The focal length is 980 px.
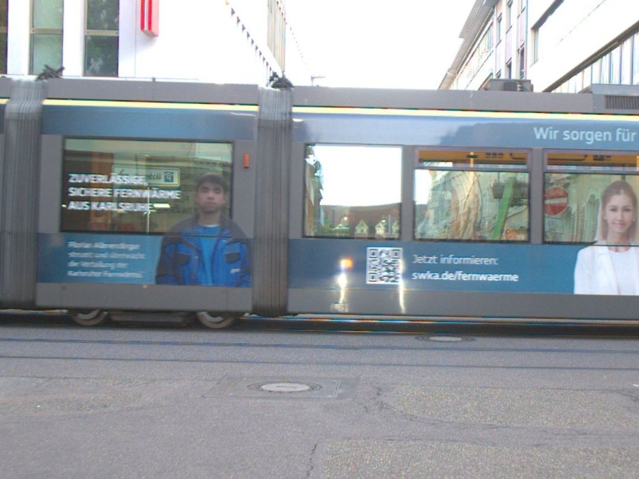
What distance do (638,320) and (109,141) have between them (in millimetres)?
7602

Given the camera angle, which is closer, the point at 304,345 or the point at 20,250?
the point at 304,345

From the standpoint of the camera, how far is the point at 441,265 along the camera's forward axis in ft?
43.9

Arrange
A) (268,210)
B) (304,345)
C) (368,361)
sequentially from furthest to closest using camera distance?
(268,210)
(304,345)
(368,361)

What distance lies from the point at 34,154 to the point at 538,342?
24.0 feet

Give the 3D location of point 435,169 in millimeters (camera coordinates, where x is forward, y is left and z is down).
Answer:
(13404, -1607, -921)

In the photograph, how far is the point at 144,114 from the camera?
13.6m

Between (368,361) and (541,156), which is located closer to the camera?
(368,361)

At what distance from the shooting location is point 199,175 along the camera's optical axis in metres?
13.5

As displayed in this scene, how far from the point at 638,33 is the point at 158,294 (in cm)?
1768

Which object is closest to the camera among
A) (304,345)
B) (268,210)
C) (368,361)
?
(368,361)

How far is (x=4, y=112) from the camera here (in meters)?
13.7

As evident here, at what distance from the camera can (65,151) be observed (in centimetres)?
1366

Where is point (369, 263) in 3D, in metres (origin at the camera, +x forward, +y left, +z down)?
(13.43, -0.69, 0.32)

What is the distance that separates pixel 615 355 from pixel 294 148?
5047 millimetres

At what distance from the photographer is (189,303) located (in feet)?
44.4

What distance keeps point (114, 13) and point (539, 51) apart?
23282 mm

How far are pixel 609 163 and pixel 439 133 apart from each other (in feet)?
12.0

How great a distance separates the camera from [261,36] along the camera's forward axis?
124 ft

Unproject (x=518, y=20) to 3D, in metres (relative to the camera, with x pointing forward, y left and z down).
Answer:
(47.28, -9.77, -10.27)

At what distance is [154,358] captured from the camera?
1128 cm

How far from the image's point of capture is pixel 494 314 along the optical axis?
13335 millimetres

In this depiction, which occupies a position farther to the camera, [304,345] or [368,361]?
[304,345]
